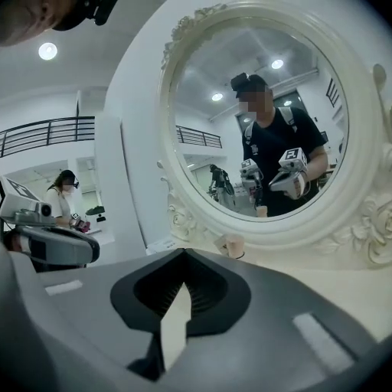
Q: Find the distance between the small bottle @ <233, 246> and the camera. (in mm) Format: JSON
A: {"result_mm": 180}
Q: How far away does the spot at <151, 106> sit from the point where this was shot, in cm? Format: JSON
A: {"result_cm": 43.1}
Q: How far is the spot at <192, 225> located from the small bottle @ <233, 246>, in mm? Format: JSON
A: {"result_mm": 200}
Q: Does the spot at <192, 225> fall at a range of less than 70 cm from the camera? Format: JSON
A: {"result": true}
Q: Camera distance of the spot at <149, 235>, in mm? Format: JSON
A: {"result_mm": 863}
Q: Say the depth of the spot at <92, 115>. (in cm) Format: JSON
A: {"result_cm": 205.8}
